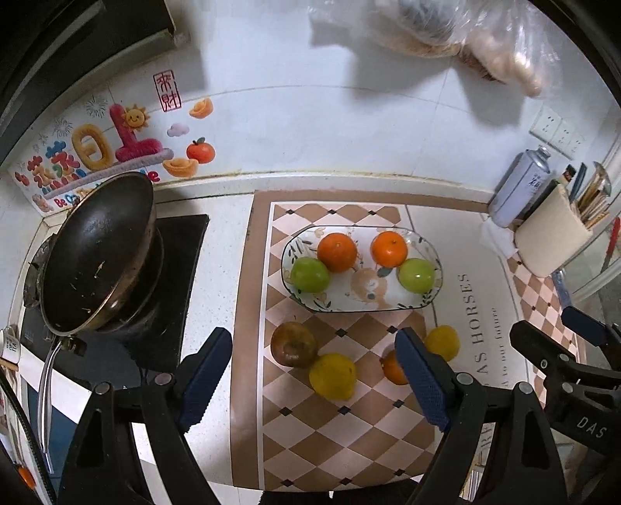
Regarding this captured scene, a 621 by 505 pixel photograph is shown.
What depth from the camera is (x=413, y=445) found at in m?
0.255

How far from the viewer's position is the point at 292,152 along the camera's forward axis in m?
0.419

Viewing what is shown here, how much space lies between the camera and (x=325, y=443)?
26.4 centimetres

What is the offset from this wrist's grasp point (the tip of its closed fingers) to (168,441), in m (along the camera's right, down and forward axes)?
(-0.040, 0.015, -0.088)

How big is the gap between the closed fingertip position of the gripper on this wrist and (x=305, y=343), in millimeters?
170

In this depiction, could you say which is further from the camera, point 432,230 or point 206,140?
point 432,230

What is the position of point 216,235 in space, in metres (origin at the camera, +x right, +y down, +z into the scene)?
(-0.184, -0.055, 0.433)

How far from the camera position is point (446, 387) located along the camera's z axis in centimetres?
6.7

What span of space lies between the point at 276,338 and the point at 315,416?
12.8 cm

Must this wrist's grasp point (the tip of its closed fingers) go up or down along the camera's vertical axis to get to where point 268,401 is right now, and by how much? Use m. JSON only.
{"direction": "down", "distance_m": 0.160}

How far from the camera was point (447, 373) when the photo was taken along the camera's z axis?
73mm

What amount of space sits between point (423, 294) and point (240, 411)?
1.117 ft

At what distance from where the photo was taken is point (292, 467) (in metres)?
0.243

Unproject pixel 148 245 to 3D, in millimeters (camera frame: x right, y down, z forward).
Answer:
(-231, -26, 277)

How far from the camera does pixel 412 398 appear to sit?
0.964ft

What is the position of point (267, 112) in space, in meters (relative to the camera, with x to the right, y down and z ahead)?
(-0.076, -0.255, 0.340)

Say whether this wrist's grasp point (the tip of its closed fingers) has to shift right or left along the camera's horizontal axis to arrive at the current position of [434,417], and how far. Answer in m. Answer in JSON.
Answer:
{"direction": "right", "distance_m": 0.045}

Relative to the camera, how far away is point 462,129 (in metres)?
0.344

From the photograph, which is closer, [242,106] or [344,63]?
[344,63]

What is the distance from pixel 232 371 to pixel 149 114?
1.539ft

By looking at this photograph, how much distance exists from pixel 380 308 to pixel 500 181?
48.5 centimetres

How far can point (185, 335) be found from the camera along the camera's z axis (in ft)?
1.104

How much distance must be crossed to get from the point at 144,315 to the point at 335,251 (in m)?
0.346

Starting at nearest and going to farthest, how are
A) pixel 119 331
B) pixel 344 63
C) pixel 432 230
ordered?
pixel 344 63 → pixel 119 331 → pixel 432 230

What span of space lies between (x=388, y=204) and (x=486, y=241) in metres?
0.250

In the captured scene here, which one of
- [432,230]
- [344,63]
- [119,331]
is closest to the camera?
[344,63]

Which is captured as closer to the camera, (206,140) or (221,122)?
(221,122)
